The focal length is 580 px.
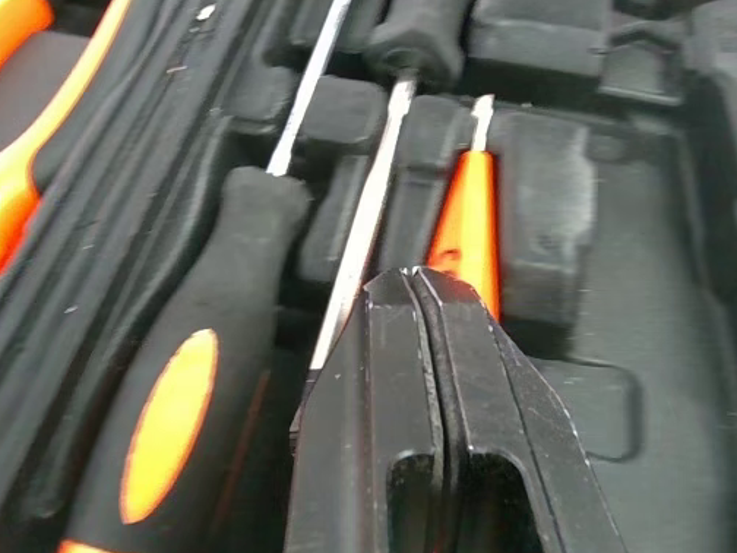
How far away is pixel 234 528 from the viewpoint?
94 millimetres

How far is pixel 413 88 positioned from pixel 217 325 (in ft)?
0.244

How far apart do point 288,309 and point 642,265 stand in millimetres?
79

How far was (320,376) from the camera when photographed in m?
0.091

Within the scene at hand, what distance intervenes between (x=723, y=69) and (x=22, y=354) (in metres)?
0.163

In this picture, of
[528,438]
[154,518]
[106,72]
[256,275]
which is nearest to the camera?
[528,438]

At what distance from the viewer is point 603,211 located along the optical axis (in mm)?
136

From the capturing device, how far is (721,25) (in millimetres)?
146

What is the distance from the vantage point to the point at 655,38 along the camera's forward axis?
0.499ft

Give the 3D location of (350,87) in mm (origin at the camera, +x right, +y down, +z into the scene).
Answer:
(-4, -44, 132)

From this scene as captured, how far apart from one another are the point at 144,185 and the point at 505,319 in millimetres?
75

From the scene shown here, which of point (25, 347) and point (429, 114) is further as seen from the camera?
point (429, 114)

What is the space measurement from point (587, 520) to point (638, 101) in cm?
12.2

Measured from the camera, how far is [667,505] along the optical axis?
0.340ft

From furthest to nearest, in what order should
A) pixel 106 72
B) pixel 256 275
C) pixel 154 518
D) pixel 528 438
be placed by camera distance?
1. pixel 106 72
2. pixel 256 275
3. pixel 154 518
4. pixel 528 438

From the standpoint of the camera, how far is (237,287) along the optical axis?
0.341ft

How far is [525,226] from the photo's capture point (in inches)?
4.46

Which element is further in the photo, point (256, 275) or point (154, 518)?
point (256, 275)

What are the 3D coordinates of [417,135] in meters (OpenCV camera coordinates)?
(0.011, -0.031, 0.125)

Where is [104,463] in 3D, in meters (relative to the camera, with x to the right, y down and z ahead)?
(-0.041, 0.029, 0.089)

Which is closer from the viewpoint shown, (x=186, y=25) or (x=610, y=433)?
(x=610, y=433)

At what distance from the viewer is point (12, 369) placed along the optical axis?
9.3 cm

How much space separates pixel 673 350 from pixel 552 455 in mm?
70
